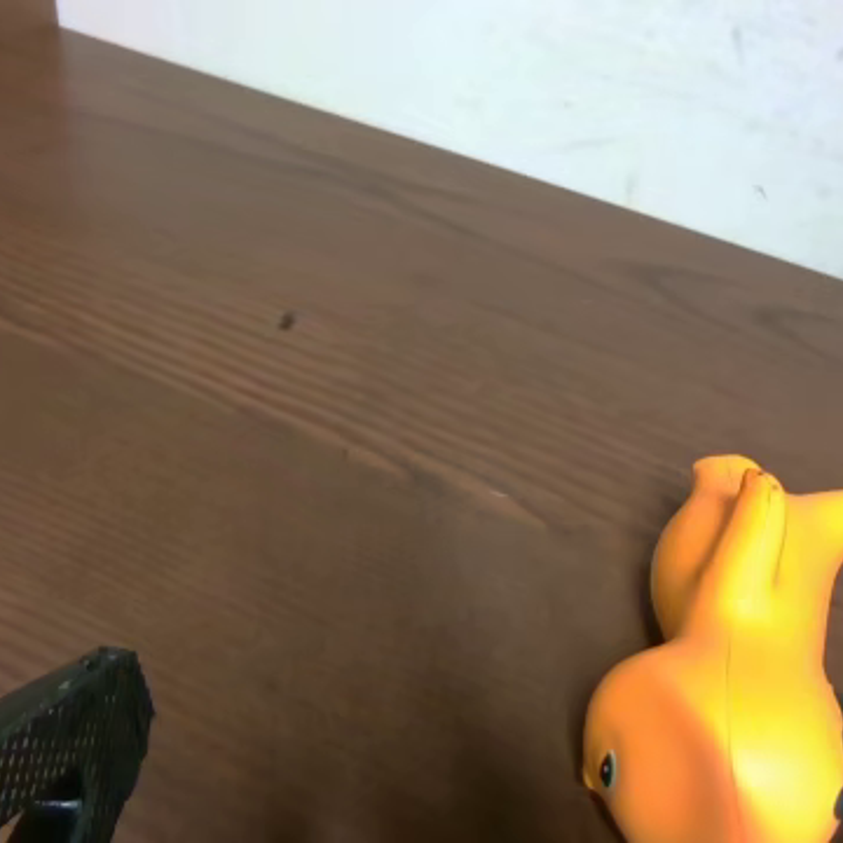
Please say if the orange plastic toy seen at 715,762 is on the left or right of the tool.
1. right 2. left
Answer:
1
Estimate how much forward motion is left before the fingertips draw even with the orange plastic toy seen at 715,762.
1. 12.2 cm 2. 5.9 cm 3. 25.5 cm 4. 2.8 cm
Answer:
2
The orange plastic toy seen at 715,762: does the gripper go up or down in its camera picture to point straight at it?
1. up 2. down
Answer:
2
